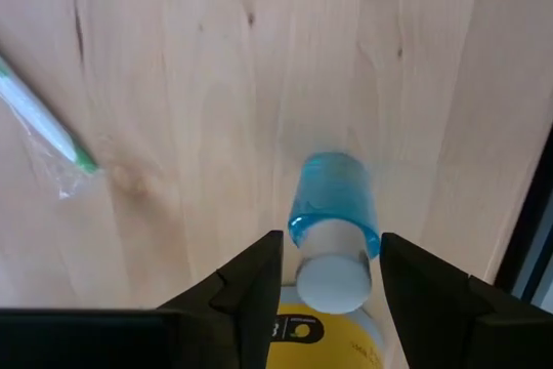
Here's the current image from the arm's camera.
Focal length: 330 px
Tell me how far into the scene the white cap sits, measured from the camera.
It's 9.6 centimetres away.
Could you tell me the width of the white cap?
Close to 1.9 centimetres.
Please estimate the real-world length of the white cap, taking its longest visible dimension.
2.8 centimetres.
